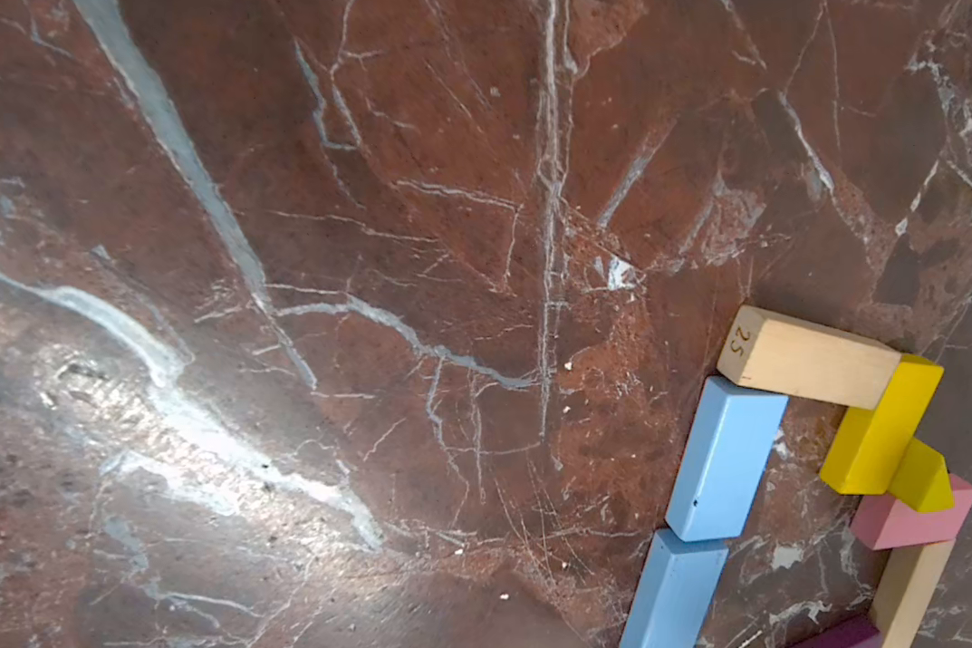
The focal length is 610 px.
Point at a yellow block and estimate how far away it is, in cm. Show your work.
Position in the image: (877, 431)
Endpoints: (846, 494), (912, 356)
Size in pixels = sqrt((912 - 846)^2 + (494 - 356)^2) = 153 px
True size ≈ 6.2 cm
Depth = focal length * true size / size in pixels = 610 * 6.2 / 153 = 24.7 cm
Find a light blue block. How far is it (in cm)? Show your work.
Position in the image: (738, 416)
Endpoints: (700, 541), (747, 389)
Size in pixels = sqrt((747 - 700)^2 + (541 - 389)^2) = 159 px
True size ≈ 6.1 cm
Depth = focal length * true size / size in pixels = 610 * 6.1 / 159 = 23.4 cm
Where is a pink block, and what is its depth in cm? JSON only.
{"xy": [890, 526], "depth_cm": 28.7}
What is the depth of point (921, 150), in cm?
22.5
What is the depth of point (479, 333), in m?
0.188
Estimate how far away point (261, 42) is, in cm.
14.0
